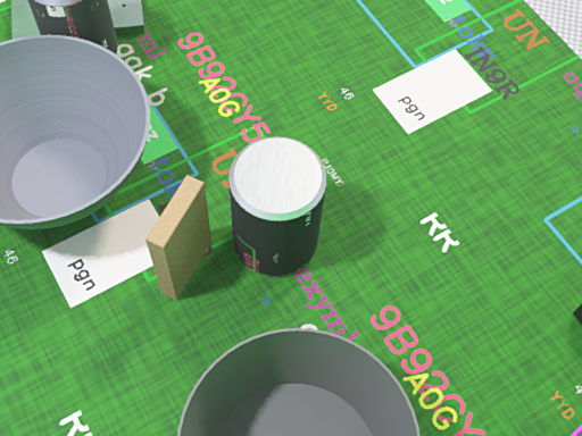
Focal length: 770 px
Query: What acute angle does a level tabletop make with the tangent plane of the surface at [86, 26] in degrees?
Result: ~90°
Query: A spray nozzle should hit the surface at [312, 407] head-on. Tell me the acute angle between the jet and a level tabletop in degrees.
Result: ~90°
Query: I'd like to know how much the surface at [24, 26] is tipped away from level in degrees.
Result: ~0°
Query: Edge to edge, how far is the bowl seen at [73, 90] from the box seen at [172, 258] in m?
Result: ~0.045 m
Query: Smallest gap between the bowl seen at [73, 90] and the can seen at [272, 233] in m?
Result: ~0.074 m
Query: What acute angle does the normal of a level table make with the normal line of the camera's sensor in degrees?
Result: ~28°
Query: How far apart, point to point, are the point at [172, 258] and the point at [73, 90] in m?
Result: ~0.206 m
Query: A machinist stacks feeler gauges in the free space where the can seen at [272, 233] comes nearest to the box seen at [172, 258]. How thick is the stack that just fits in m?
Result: ~0.019 m
